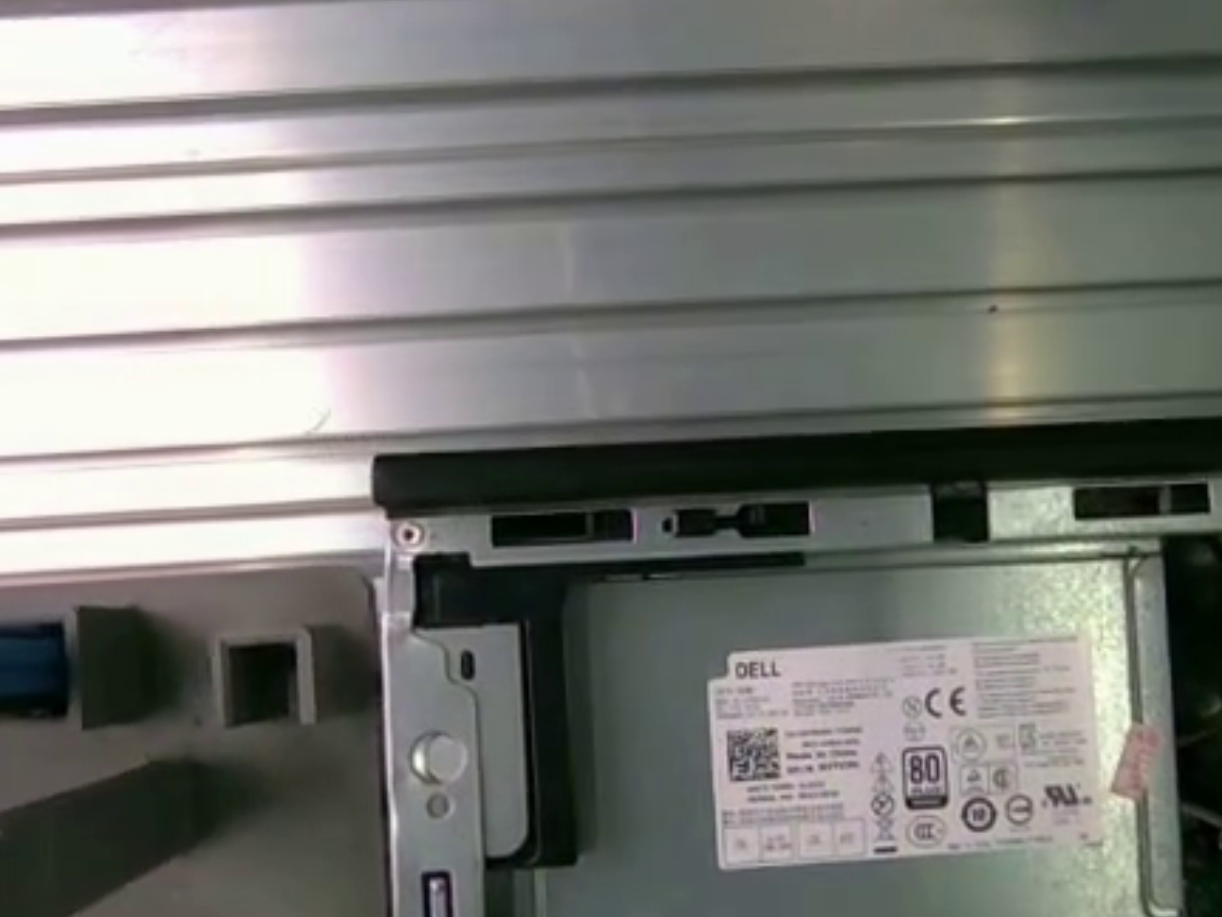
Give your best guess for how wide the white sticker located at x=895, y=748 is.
4.2 centimeters.
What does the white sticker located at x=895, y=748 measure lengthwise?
7.6 centimeters.
